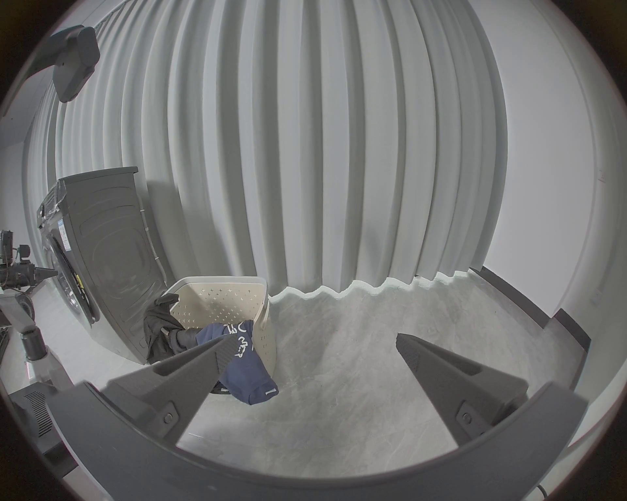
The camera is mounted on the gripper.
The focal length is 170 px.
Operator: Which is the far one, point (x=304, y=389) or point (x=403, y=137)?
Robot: point (x=403, y=137)
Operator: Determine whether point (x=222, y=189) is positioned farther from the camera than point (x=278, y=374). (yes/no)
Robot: Yes
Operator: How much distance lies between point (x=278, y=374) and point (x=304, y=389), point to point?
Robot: ~12.1 centimeters
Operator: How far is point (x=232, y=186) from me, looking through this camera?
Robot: About 73.9 centimeters from the camera.
